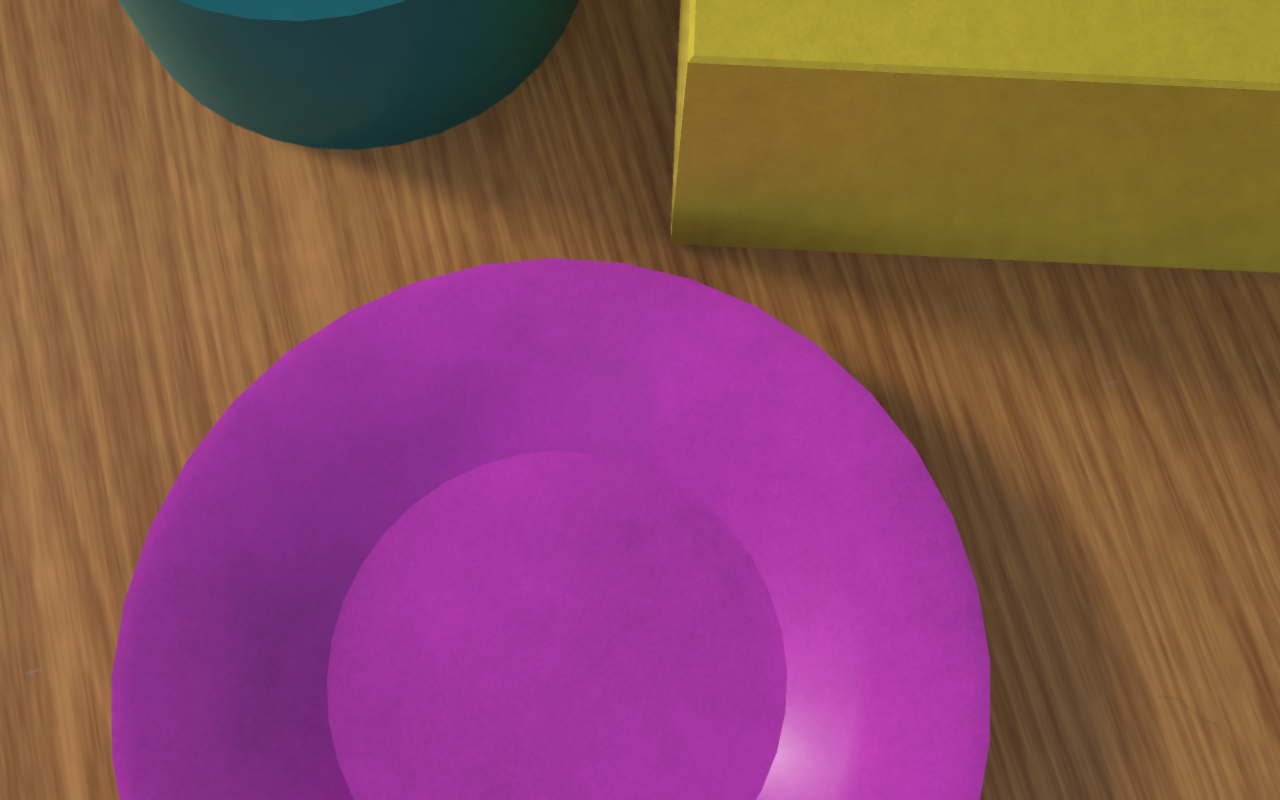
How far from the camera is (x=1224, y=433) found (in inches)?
10.00

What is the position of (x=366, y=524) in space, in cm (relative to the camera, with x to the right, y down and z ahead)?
(-4.9, 2.3, 24.1)

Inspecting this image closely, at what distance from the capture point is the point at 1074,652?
0.24 metres

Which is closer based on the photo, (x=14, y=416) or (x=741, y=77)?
(x=741, y=77)

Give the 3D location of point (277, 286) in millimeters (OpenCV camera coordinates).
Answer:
(-70, -22, 259)

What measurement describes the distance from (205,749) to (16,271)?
0.10 meters

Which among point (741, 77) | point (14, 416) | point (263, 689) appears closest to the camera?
point (741, 77)

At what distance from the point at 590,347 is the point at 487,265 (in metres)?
0.02

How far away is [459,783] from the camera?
9.10 inches

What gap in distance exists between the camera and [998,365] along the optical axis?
0.26 metres

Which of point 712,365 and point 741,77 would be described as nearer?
point 741,77

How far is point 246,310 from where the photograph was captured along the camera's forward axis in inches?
10.14

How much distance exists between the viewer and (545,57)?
0.894 feet

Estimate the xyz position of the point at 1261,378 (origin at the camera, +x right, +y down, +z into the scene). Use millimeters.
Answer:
(120, -4, 257)

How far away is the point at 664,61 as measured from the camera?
27.3cm

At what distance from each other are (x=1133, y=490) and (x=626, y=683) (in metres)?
0.10

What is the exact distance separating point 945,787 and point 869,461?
0.06m

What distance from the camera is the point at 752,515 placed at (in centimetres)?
24.2

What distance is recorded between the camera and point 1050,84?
0.640 ft

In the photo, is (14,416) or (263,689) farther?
(14,416)

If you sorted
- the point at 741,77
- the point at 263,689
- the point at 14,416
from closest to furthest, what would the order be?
the point at 741,77
the point at 263,689
the point at 14,416

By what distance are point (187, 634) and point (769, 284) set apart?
12.4 centimetres

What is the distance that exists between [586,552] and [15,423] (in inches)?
4.36
